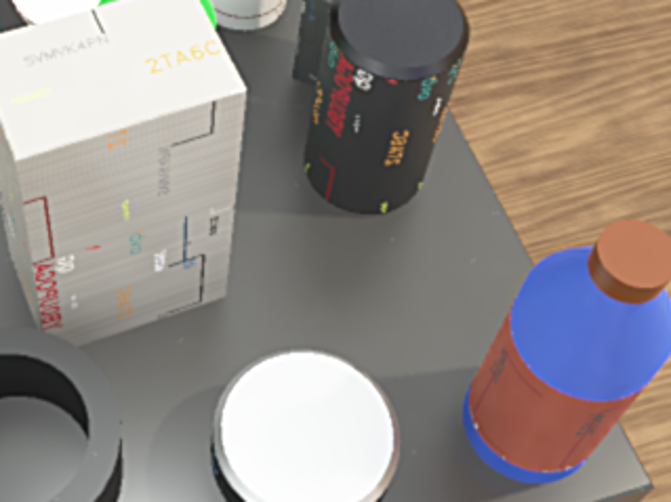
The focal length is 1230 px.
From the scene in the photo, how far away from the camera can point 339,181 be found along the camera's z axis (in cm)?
64.3

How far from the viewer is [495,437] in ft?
1.905

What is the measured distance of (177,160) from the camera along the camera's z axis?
0.504m

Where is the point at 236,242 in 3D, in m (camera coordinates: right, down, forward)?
(-0.052, -0.004, 0.648)

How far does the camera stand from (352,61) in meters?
0.567

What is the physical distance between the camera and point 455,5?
58.7 cm

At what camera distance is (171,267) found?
578 mm

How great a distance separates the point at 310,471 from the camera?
1.807 feet

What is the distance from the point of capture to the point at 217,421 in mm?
560
